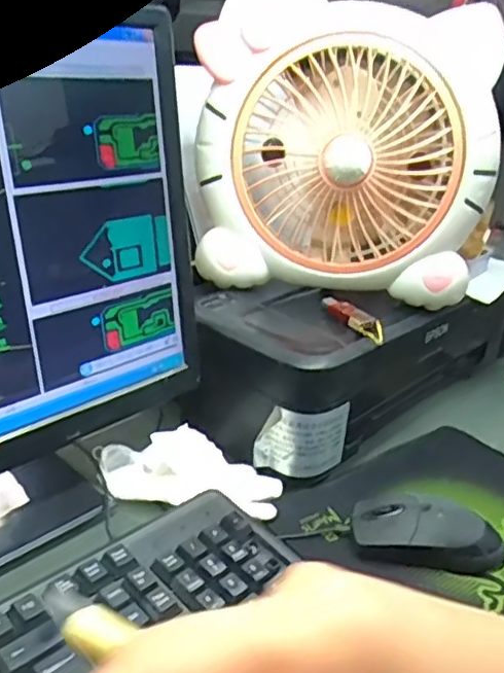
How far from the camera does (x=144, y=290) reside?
0.506 meters

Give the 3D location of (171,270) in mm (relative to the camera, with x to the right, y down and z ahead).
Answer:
(-65, -54, 518)

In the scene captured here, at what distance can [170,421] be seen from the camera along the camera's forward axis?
63.6cm

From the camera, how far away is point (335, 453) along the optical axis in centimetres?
54.6

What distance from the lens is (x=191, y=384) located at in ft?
1.819

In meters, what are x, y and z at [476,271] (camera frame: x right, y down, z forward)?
(0.255, -0.074, 0.720)

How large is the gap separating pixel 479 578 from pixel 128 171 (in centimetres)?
39.2

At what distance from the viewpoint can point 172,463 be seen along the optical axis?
51.9cm

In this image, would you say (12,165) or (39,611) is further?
(12,165)

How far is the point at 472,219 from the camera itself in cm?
57.4

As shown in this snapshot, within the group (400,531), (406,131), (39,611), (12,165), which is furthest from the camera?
(406,131)

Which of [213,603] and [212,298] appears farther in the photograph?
[212,298]

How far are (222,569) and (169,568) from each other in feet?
0.110

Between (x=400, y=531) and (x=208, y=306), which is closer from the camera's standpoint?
(x=400, y=531)

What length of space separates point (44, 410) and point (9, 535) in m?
0.097

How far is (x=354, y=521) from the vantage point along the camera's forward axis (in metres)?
0.489

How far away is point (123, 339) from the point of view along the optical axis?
0.495 metres

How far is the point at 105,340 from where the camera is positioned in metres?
0.487

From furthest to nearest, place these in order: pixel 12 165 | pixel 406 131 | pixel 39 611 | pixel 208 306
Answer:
1. pixel 208 306
2. pixel 406 131
3. pixel 12 165
4. pixel 39 611

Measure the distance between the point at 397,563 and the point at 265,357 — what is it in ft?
0.605

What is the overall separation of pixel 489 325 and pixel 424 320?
234 mm

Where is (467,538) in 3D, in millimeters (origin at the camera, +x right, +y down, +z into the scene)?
(157, 148, 462)

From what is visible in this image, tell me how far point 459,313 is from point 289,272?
0.343 meters
